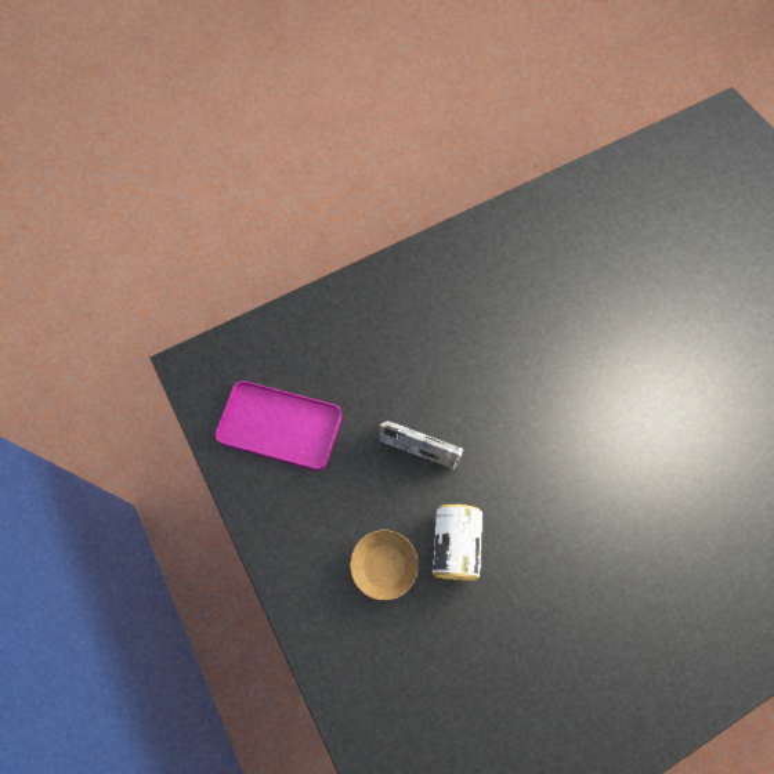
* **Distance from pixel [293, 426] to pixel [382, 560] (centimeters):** 28.2
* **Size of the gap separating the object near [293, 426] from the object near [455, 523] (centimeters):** 20.6
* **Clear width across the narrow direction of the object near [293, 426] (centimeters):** 11.7
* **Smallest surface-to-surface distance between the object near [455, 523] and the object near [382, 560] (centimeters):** 2.4
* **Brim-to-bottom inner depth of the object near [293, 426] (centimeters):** 1.6
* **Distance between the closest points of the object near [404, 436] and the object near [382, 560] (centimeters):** 14.4
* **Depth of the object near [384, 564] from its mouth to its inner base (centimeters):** 3.2
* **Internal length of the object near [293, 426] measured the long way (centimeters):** 19.9
